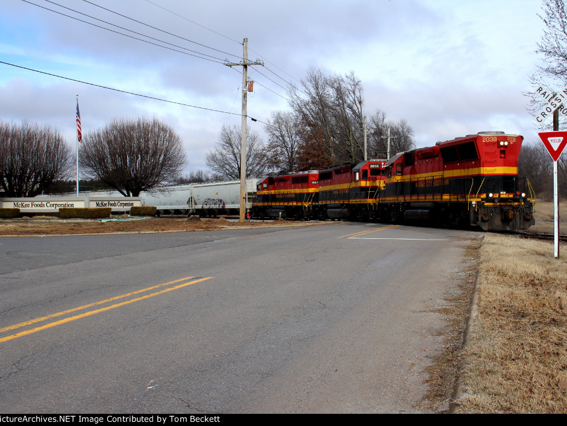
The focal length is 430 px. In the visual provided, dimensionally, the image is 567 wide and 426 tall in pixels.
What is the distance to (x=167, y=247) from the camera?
1485 centimetres

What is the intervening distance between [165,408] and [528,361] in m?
3.32

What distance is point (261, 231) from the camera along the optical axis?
2205 cm

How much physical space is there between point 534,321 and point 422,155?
65.1ft

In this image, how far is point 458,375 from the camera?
154 inches

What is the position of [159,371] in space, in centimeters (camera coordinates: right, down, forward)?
(-121, 155, 428)

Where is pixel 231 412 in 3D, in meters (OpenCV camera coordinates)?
(-0.42, 1.60, 3.49)

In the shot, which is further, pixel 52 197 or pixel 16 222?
pixel 52 197

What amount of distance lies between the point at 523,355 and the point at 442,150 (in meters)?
19.4

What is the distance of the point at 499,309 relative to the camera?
6.11 m

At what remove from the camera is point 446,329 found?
5643mm

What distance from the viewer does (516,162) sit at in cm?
1966

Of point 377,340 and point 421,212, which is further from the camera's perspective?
point 421,212

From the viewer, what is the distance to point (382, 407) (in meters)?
3.54

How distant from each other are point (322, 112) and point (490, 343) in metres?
51.3

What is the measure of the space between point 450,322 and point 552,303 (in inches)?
65.4

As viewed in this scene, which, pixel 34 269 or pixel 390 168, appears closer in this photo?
pixel 34 269

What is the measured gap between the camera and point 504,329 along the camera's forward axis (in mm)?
5134

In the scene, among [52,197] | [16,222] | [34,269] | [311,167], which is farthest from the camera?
[311,167]

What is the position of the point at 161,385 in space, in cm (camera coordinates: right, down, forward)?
(-111, 156, 396)

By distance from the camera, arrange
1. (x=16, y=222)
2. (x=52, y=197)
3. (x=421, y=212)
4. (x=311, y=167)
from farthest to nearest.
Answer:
(x=311, y=167) > (x=52, y=197) > (x=16, y=222) > (x=421, y=212)

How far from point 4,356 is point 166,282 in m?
4.02

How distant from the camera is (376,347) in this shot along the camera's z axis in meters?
5.01
